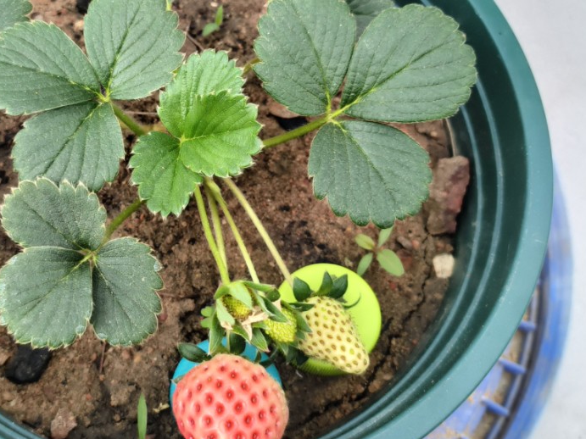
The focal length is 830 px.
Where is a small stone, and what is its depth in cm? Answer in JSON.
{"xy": [447, 195], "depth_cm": 26.0}
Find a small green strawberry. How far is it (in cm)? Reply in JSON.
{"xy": [333, 336], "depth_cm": 21.7}
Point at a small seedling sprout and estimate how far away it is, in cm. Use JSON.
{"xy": [378, 253], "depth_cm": 26.2}
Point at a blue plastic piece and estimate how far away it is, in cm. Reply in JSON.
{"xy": [204, 347], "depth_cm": 25.0}
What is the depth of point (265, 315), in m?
0.21
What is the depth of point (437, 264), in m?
0.26
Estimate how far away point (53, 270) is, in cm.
21.7
